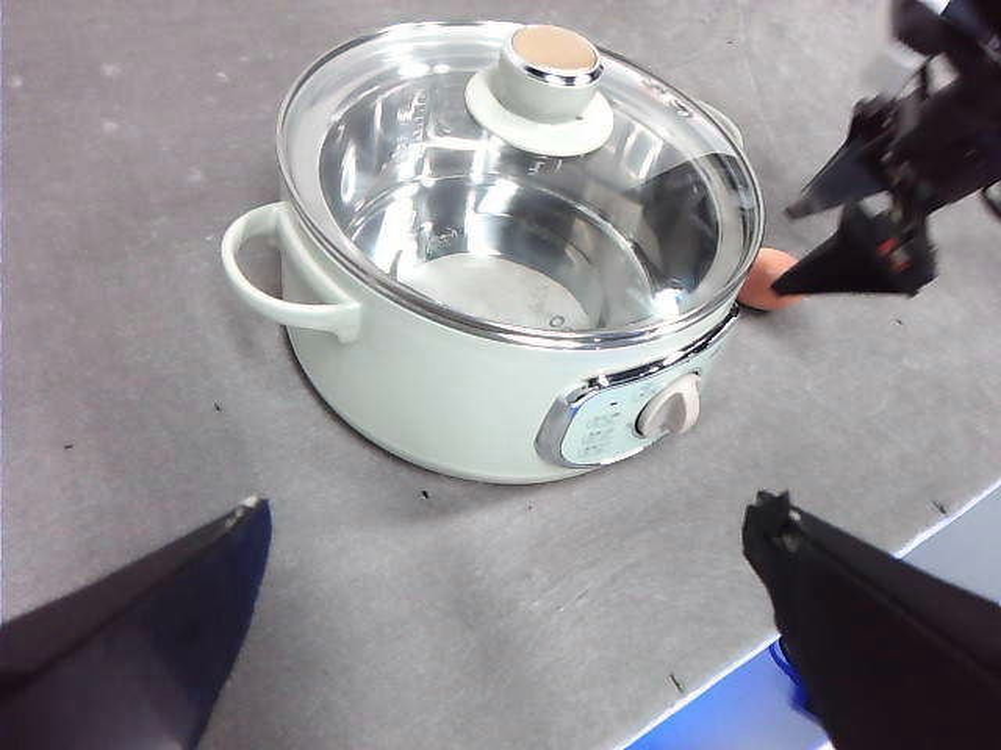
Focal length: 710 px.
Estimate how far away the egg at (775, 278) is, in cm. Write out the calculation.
Real size ≈ 4.4 cm
Edge pixels: (764, 311), (784, 252)
Size in the image = √((784 − 764)² + (311 − 252)²) = 62 px
Depth = focal length × real size / size in the image = 710 × 4.4 / 62 = 50.4 cm
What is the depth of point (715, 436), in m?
0.447
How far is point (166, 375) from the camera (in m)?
0.400
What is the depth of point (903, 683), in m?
0.091
